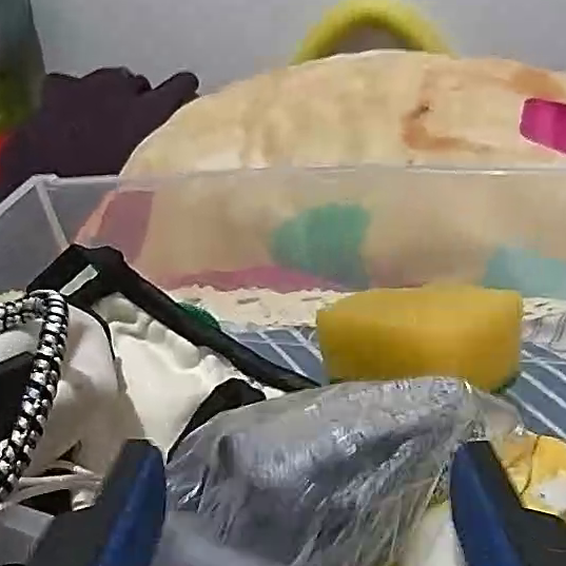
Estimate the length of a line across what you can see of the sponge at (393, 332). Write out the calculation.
True span ≈ 6.7 cm
Opposite edges: (317, 328), (519, 339)
Span in the image = √((519 − 317)² + (339 − 328)²) = 202 px
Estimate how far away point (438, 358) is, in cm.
18.5
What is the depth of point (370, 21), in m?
1.358
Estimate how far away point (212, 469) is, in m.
0.128
